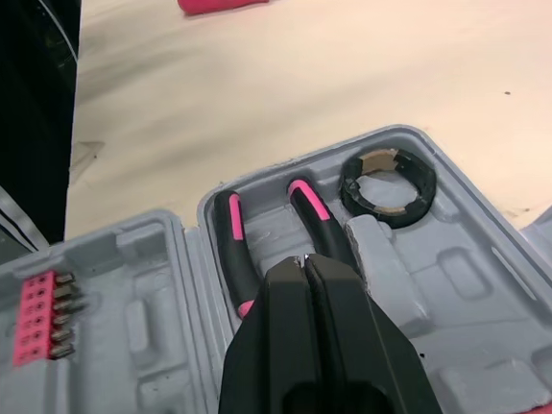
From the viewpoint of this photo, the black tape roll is 191 millimeters away.
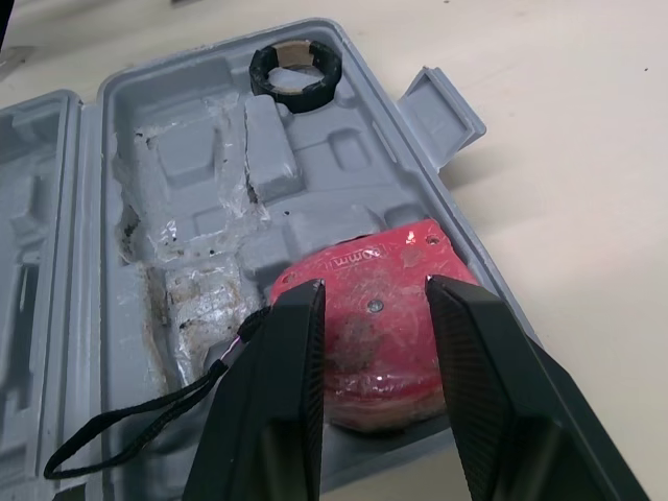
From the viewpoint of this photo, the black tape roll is 206 millimeters away.
